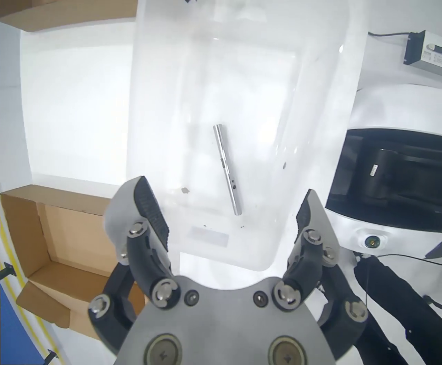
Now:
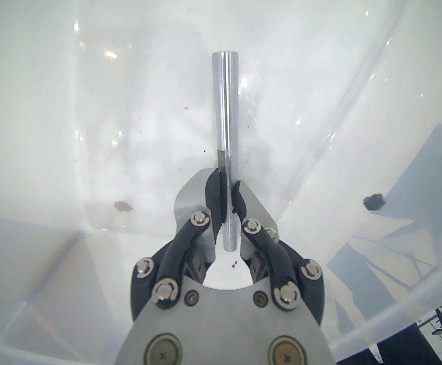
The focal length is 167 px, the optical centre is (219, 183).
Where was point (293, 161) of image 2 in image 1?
[260, 160]
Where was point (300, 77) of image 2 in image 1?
[252, 124]
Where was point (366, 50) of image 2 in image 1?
[278, 107]
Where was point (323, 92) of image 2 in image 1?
[264, 128]
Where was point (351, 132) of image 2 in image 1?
[285, 143]
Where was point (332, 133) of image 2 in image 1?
[275, 144]
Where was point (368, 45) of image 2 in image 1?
[279, 105]
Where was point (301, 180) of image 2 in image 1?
[267, 171]
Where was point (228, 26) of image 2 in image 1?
[221, 112]
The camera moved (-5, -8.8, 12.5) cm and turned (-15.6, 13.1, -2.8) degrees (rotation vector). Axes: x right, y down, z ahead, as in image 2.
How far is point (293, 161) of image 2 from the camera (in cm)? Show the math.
Match in image 1: (260, 160)
Lens distortion: small
With the camera's turn undone = (260, 160) rotated by (15.6, -13.1, 2.8) degrees = (225, 113)
Shift in x = 225 - 293 = -68 px
Pixels from centre = 225 - 219 = 6 px
Depth = (focal length · move right - pixels from centre · move ahead) / shift = (167 · (-5) - 6 · 12.5) / (-68) = (-835 - 75) / (-68) = -910 / (-68) = 13.4 cm
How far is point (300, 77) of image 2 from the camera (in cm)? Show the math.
Match in image 1: (252, 124)
Lens distortion: small
With the camera's turn undone = (252, 124) rotated by (15.6, -13.1, 2.8) degrees = (220, 69)
Shift in x = 220 - 300 = -80 px
Pixels from centre = 220 - 219 = 1 px
Depth = (focal length · move right - pixels from centre · move ahead) / shift = (167 · (-5) - 1 · 12.5) / (-80) = (-835 - 12.5) / (-80) = -847.5 / (-80) = 10.6 cm
